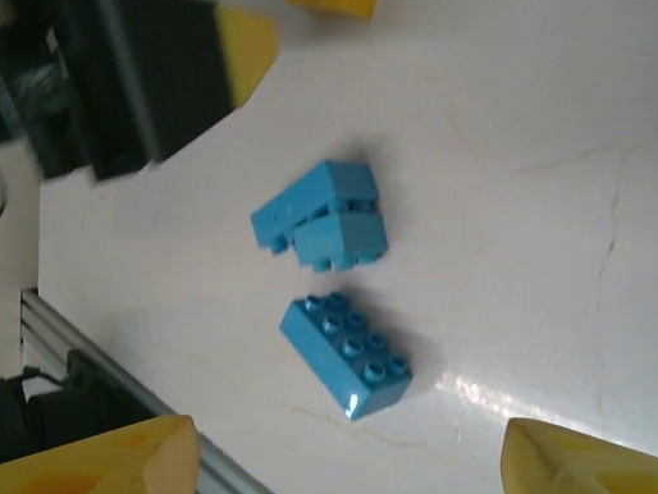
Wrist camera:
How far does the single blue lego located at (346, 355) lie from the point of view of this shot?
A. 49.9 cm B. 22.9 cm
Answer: B. 22.9 cm
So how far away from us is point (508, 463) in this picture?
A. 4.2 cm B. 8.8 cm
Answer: B. 8.8 cm
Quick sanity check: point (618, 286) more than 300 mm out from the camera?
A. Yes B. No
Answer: B. No
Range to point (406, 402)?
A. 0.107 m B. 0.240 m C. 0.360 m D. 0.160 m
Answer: B. 0.240 m
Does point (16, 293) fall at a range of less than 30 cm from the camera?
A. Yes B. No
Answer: B. No
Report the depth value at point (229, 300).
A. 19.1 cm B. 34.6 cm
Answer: B. 34.6 cm
